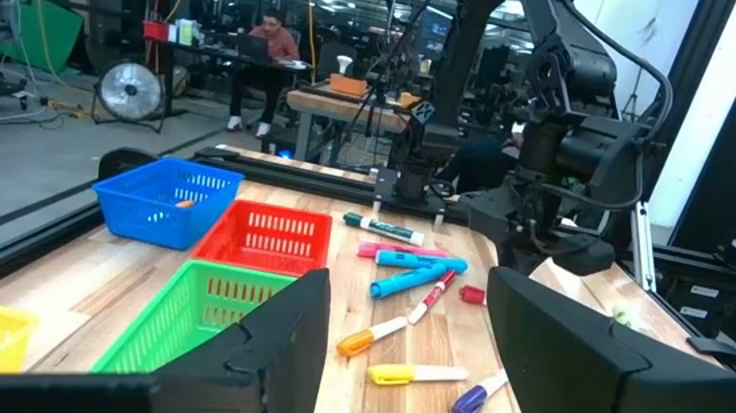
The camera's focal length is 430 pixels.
The spot at pixel (34,152) sits 116.5 inches from the camera.
In this image, the depth of the spot at pixel (304,252) is roughly 20.2 inches.
The estimated depth of the spot at pixel (35,112) from the camera is 143.9 inches.
From the lens, the spot at pixel (454,251) is about 24.7 inches away.
The spot at pixel (163,308) has a depth from the camera of 12.0 inches.
The spot at pixel (638,15) is at a depth of 135.4 inches.
The camera depth at the spot at pixel (280,343) is 2.6 inches.
